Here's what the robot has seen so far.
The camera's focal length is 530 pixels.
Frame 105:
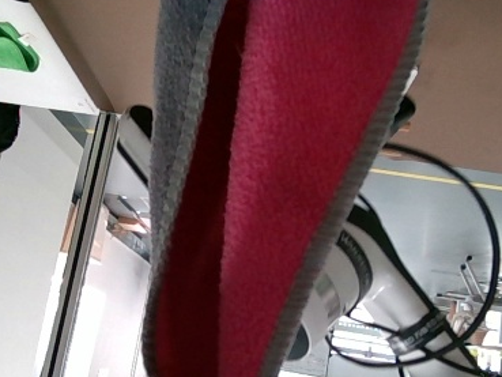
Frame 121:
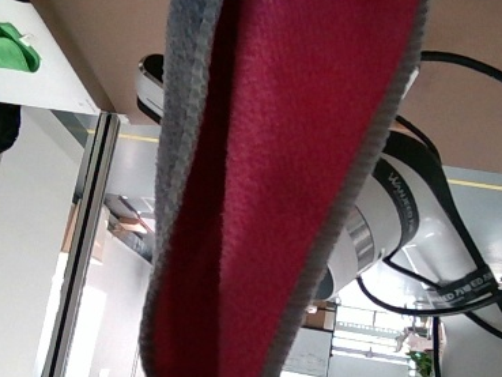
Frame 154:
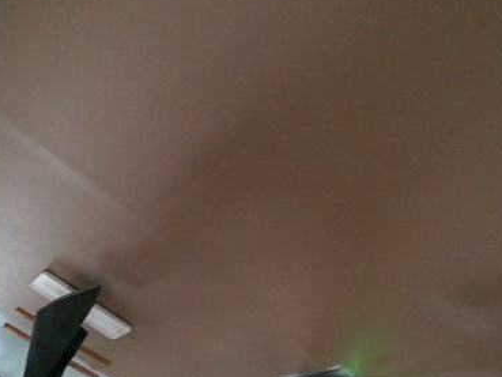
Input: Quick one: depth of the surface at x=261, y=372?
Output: I'd say 113.4 centimetres.
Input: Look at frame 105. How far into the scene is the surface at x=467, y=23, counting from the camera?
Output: Somewhere near 75.6 centimetres.
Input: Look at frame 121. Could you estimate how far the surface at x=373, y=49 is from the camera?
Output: Depth: 14.9 centimetres.
